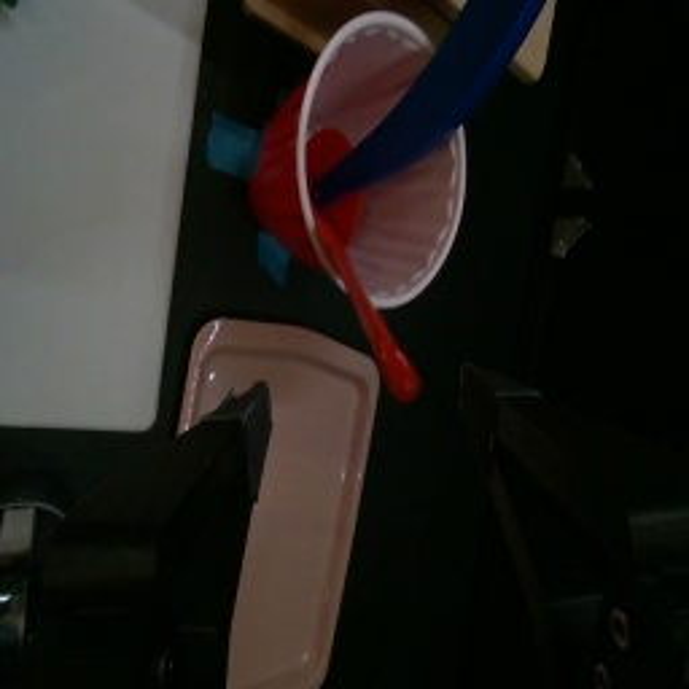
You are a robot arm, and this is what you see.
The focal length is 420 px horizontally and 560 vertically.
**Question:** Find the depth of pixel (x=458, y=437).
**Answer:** The depth is 43.4 cm.

